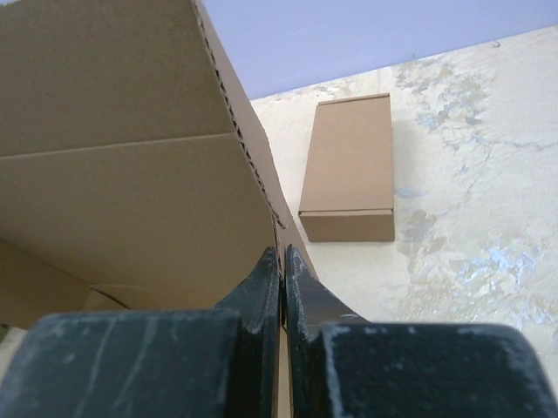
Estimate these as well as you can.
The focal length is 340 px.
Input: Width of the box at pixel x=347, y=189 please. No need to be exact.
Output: 89 millimetres
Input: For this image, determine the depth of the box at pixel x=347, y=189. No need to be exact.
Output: 344 millimetres
